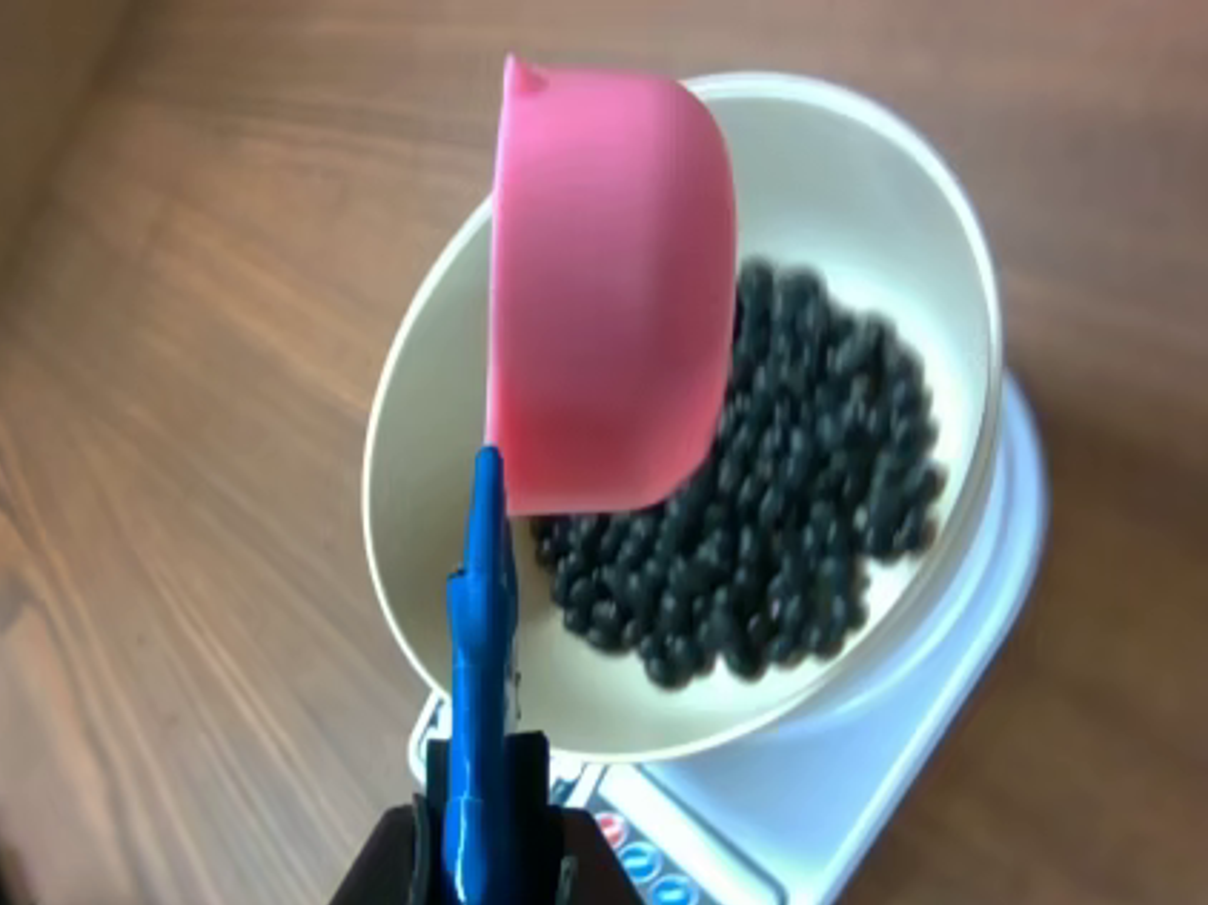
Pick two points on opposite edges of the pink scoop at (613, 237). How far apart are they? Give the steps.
Physical size ≈ 6.7 cm
Opposite edges: (607, 507), (617, 72)
Apparent size = sqrt((617 - 607)^2 + (507 - 72)^2) = 435 px
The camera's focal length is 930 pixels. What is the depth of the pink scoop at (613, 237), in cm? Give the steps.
Depth = focal length * physical size / apparent size = 930 * 6.7 / 435 = 14.3 cm
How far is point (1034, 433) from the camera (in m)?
0.239
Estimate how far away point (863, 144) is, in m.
0.203
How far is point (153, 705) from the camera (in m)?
0.497
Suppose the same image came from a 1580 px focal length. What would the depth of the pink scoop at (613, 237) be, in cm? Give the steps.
Depth = focal length * physical size / apparent size = 1580 * 6.7 / 435 = 24.3 cm
